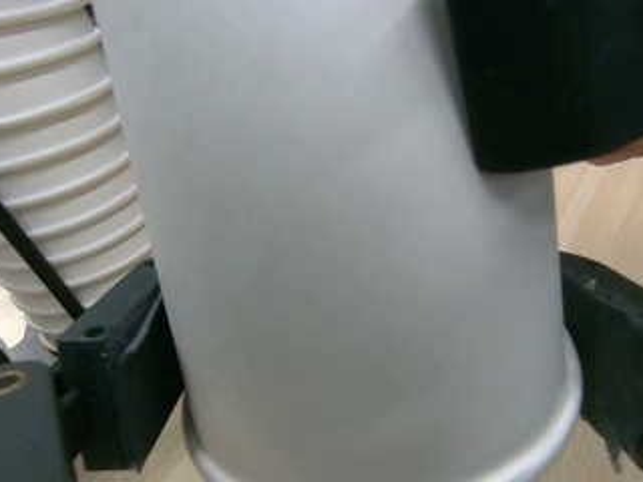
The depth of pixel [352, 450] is 2.3 in.
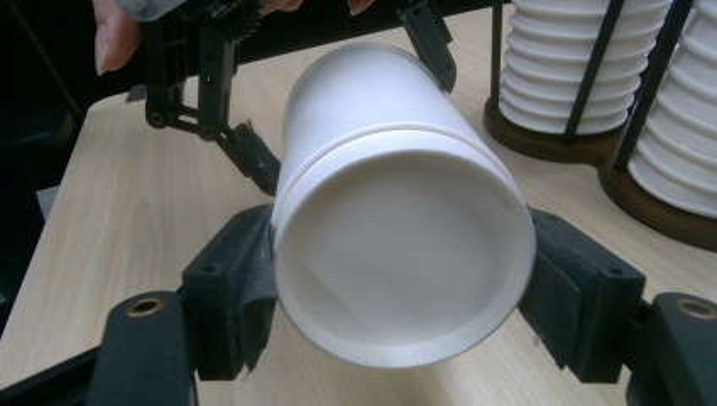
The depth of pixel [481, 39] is 17.1 in.
